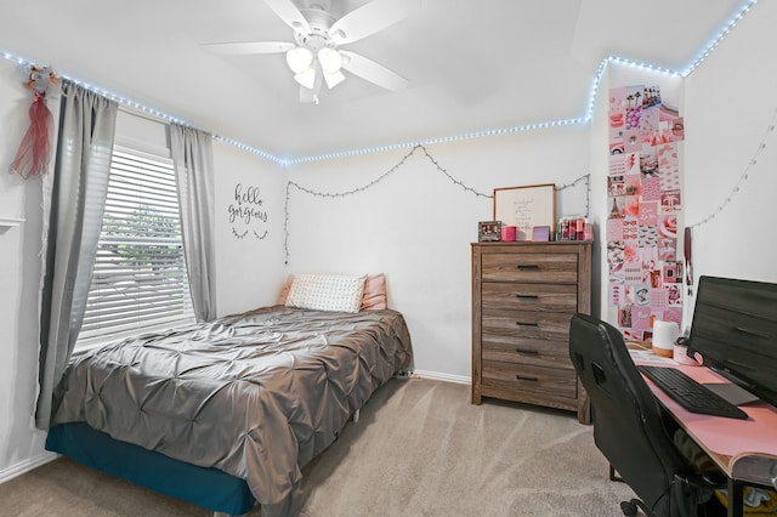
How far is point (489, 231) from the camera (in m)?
2.637
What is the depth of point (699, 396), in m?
1.158
